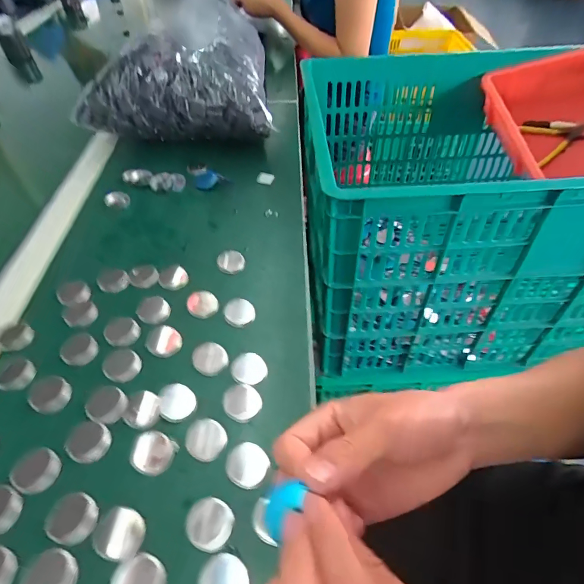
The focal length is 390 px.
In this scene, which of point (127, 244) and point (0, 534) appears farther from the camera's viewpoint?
point (127, 244)

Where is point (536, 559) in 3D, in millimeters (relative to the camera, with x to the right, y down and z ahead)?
(172, 189, 276)

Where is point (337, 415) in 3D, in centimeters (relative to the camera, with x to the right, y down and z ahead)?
(2.8, 7.5, 23.8)

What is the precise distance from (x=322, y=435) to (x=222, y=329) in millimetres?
190

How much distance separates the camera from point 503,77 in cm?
70.9

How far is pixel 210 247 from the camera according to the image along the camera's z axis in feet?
1.515

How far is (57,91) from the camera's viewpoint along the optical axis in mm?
1034

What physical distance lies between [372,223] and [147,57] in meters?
0.392

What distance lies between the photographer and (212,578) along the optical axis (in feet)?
0.833

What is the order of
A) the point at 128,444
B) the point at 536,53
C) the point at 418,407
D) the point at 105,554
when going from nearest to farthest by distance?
the point at 418,407
the point at 105,554
the point at 128,444
the point at 536,53

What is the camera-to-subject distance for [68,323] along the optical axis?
1.294 ft

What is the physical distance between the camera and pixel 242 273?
0.440 metres

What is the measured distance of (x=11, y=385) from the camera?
34.9 centimetres

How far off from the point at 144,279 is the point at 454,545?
374mm

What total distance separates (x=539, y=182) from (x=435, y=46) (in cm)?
218.6

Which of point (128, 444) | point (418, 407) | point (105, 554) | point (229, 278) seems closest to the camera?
point (418, 407)

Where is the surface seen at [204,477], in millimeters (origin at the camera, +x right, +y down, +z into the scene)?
(-66, 140, 295)

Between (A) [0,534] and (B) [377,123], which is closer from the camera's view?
(A) [0,534]

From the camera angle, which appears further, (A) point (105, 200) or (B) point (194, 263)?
(A) point (105, 200)

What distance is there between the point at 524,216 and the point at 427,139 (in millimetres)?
435

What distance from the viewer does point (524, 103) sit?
77.8 cm

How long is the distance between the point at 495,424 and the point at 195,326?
0.272 m

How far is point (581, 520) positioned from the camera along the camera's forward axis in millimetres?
277
